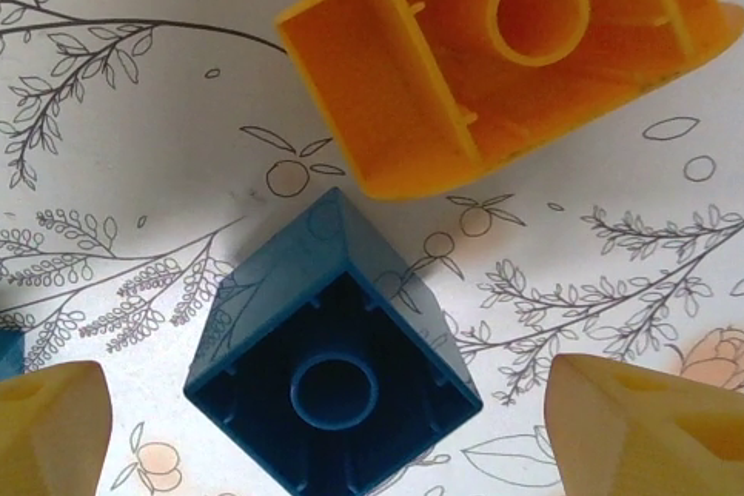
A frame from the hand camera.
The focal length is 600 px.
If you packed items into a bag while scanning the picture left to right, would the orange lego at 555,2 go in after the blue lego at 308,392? Yes
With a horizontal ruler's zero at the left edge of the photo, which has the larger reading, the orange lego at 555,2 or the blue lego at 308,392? The orange lego
